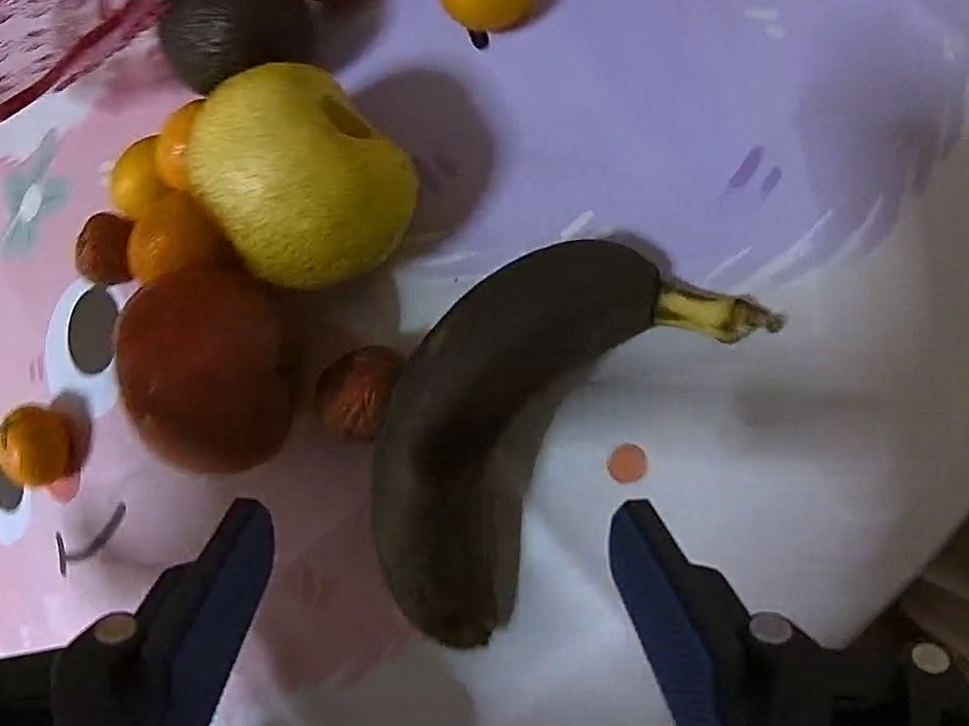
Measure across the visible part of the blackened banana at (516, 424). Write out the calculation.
True span ≈ 12.0 cm
Edge pixels: (381, 570), (660, 269)
Apparent span = √((660 - 381)² + (570 - 269)²) = 410 px
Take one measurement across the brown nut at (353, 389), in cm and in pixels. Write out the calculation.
True span ≈ 2.9 cm
Edge pixels: (335, 432), (372, 345)
Apparent span = √((372 - 335)² + (432 - 345)²) = 95 px
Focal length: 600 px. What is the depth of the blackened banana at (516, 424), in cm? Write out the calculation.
Depth = focal length · true span / apparent span = 600 · 12.0 / 410 = 17.6 cm
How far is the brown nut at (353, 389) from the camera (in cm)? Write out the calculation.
Depth = focal length · true span / apparent span = 600 · 2.9 / 95 = 18.3 cm
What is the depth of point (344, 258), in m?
0.165
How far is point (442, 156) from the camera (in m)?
0.200
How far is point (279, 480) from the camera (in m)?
0.209
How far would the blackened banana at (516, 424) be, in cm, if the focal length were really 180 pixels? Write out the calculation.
Depth = focal length · true span / apparent span = 180 · 12.0 / 410 = 5.3 cm
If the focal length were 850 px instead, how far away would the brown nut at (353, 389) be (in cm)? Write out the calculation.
Depth = focal length · true span / apparent span = 850 · 2.9 / 95 = 25.9 cm
